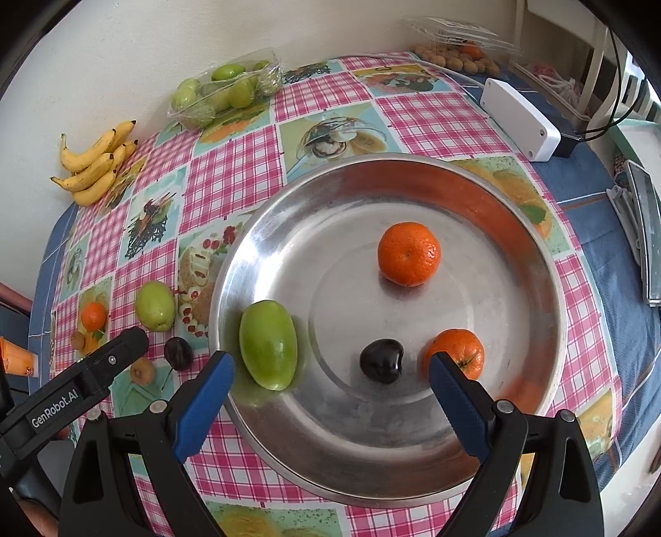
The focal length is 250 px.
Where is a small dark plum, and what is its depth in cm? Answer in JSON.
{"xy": [382, 357], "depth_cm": 13.6}
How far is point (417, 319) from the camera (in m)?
0.158
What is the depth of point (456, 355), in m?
0.119
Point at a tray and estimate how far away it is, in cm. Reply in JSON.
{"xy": [354, 440], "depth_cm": 13.9}
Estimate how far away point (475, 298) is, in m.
0.153
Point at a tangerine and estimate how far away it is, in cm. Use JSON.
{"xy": [409, 250], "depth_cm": 13.8}
